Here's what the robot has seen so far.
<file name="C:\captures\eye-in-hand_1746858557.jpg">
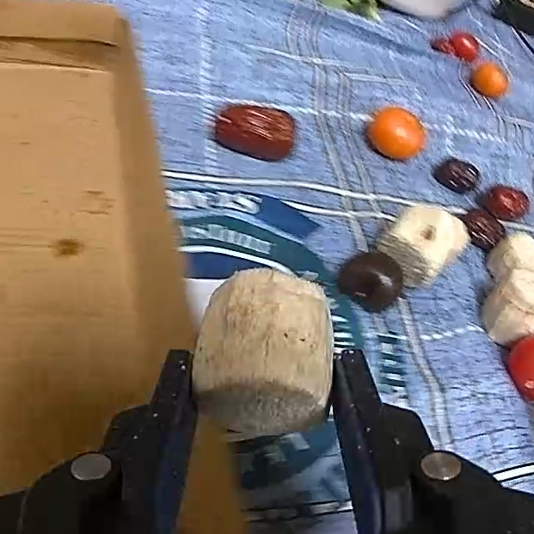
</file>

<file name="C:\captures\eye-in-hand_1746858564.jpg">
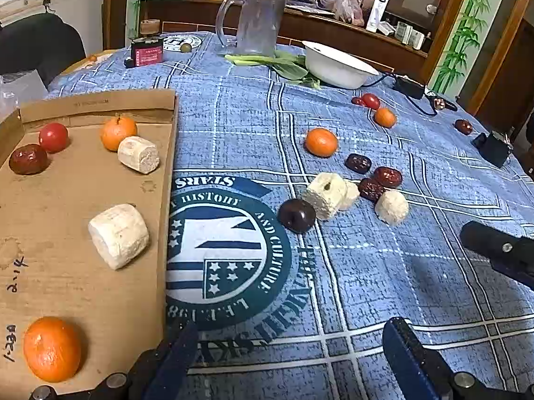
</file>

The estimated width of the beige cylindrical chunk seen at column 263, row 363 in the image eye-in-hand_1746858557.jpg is 31 mm.
